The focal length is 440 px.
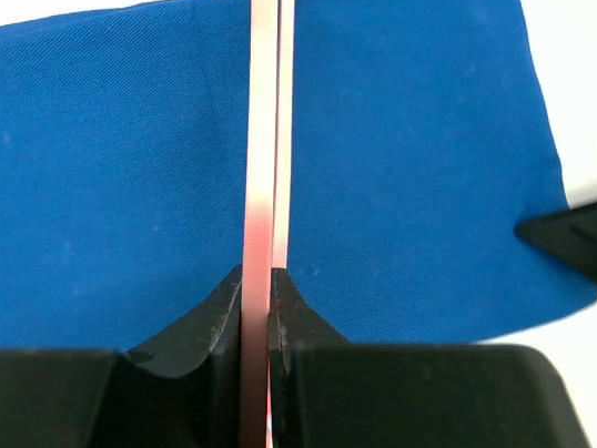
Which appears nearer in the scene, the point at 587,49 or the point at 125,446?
the point at 125,446

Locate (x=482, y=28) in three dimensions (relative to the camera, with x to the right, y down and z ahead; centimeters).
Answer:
(13.2, -14.1, 31.7)

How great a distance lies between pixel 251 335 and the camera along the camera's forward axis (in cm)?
10.5

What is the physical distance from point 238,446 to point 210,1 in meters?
0.239

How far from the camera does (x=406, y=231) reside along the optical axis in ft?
0.945

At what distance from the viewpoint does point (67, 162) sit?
226 mm

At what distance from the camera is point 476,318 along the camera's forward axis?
30.3 cm

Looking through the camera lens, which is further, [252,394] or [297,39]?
[297,39]

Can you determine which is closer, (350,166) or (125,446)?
(125,446)

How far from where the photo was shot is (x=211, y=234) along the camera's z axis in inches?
9.78

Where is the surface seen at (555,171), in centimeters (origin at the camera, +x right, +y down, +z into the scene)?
(19.3, -4.0, 33.3)

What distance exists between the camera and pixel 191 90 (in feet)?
0.817

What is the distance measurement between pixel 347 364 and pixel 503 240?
313 millimetres

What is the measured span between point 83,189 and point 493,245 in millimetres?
267

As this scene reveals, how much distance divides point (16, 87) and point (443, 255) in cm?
27.5

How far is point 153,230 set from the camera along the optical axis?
0.238 m

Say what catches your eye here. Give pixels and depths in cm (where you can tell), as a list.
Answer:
- hanger [265, 119]
- trousers [72, 174]: 22.7 cm

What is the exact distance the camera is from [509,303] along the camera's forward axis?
31.4 cm
